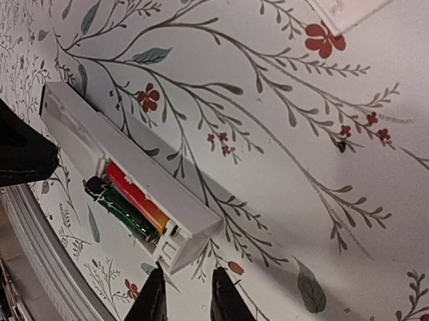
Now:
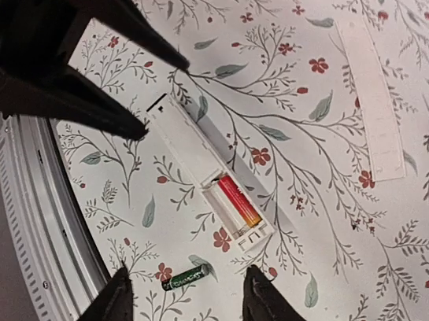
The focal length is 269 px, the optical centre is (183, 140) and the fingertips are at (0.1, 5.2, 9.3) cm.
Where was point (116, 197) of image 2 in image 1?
[70, 219]
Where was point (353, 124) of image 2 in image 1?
out of view
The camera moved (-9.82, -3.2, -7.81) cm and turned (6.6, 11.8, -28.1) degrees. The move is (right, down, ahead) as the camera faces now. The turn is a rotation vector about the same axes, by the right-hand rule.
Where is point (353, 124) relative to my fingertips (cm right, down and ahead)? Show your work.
In image 1: out of view, so can't triangulate
Depth ≈ 18.3 cm
Right of the camera ≈ 13.4 cm
Down from the camera ≈ -1.3 cm
Offset = (right, down, depth) - fingertips = (13.4, -1.3, 18.3) - (0.1, 5.2, 9.3) = (13.3, -6.5, 9.0) cm
Would closing now pinch that exact spot? no
